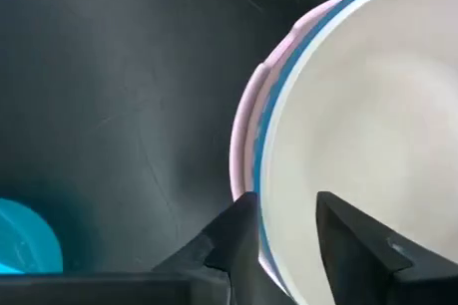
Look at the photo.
To find the white bowl located at [417, 118] in a copy of this photo rotated 180 degrees, should you look on the left or right?
left
Which way should the white bowl located at [417, 118] be pushed to move it toward the nearest side edge of the photo, right or left?
right
